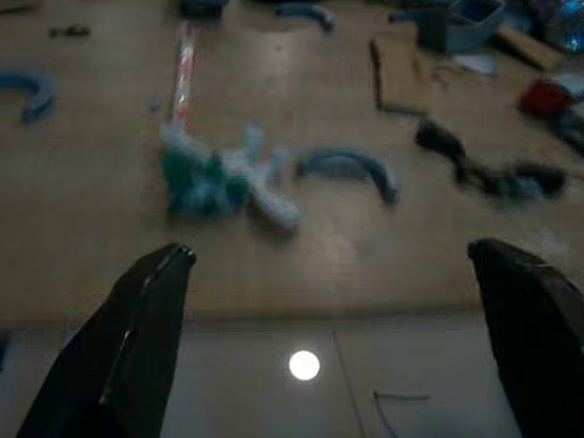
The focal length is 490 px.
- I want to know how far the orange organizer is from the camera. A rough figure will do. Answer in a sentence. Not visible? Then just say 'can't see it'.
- can't see it
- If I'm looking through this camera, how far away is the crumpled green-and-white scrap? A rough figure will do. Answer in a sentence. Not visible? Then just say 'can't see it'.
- The depth at the crumpled green-and-white scrap is 25 centimeters.
